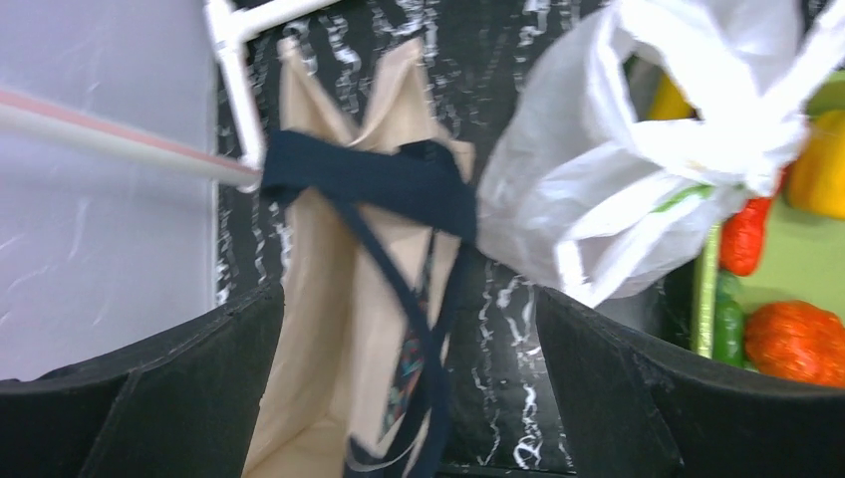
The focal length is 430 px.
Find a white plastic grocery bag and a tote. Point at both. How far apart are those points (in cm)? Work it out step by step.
White plastic grocery bag: pixel (608, 188), depth ≈ 26.6 cm
Tote: pixel (362, 375), depth ≈ 25.8 cm
Gap in the image plane ≈ 18.9 cm
Depth gap = 26.6 - 25.8 = 0.8 cm
Distance = √(gap in the image plane² + depth gap²) = √(18.9² + 0.8²) = 18.9 cm
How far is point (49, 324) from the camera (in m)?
0.385
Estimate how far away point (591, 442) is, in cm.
10.4
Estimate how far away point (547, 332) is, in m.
0.138
